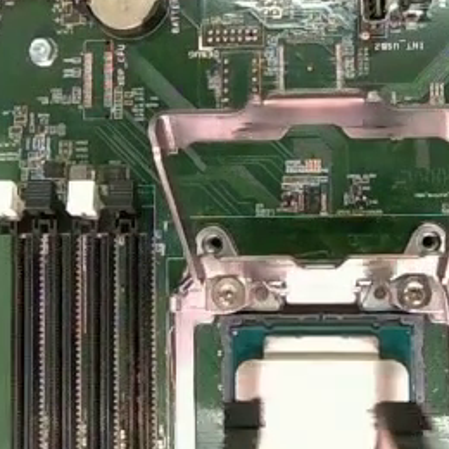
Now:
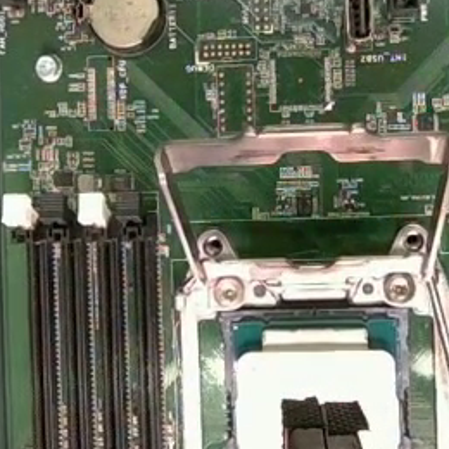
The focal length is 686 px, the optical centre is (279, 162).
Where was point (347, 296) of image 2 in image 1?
[358, 300]
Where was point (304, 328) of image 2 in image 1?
[310, 335]
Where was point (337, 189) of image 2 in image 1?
[348, 184]
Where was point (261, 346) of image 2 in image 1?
[262, 354]
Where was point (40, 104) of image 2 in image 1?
[32, 90]
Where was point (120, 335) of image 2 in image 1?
[108, 340]
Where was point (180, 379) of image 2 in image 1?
[173, 389]
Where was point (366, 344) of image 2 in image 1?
[377, 354]
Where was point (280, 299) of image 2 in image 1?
[284, 303]
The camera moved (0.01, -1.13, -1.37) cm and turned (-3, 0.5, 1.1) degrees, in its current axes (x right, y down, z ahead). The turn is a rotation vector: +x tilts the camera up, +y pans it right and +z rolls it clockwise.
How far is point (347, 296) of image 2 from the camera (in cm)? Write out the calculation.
Match in image 1: (358, 300)
Lens distortion: small
With the camera's turn undone = (358, 300) rotated by (3, -0.5, -1.1) degrees = (354, 261)
Shift in y = 261 - 296 = -35 px
Pixels from centre = 261 - 162 = 99 px
Depth = (focal length × move down - pixels from centre × move ahead) / shift = (686 × (-1.13) - 99 × (-1.37)) / (-35) = (-775.18 - (-135.63)) / (-35) = -639.55 / (-35) = 18.3 cm
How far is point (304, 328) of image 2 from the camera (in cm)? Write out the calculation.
Match in image 1: (310, 335)
Lens distortion: small
With the camera's turn undone = (310, 335) rotated by (3, -0.5, -1.1) degrees = (307, 297)
Shift in y = 297 - 328 = -31 px
Pixels from centre = 297 - 162 = 135 px
Depth = (focal length × move down - pixels from centre × move ahead) / shift = (686 × (-1.13) - 135 × (-1.37)) / (-31) = (-775.18 - (-184.95)) / (-31) = -590.23 / (-31) = 19.0 cm
